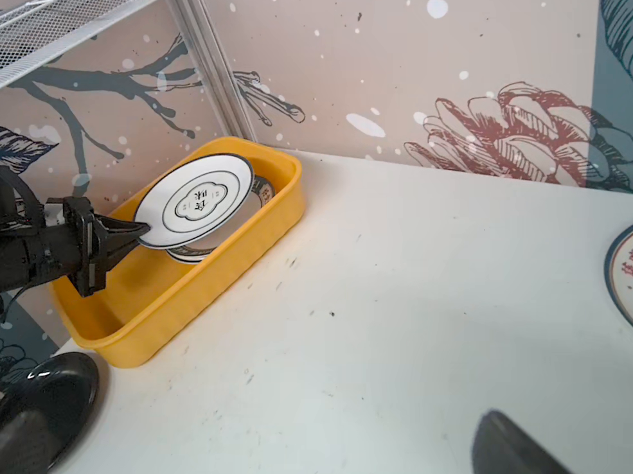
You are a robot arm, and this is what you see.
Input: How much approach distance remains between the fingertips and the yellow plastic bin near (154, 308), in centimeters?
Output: 31.2 centimeters.
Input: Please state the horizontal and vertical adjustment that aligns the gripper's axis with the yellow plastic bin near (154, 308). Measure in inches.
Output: Left: 4.5 inches, then down: 9.6 inches.
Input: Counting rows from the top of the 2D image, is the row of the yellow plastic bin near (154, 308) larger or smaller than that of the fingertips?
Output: Smaller.
